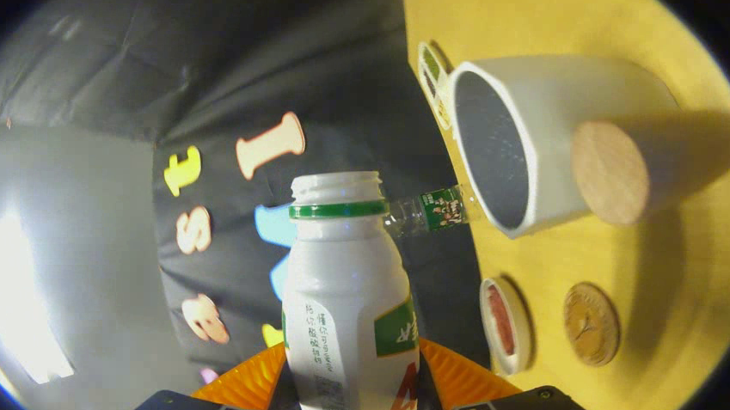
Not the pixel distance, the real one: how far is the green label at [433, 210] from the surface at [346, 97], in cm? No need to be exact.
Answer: 70 cm
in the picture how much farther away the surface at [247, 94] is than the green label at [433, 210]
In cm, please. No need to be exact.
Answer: 59 cm
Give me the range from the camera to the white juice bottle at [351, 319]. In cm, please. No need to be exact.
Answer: 8 cm
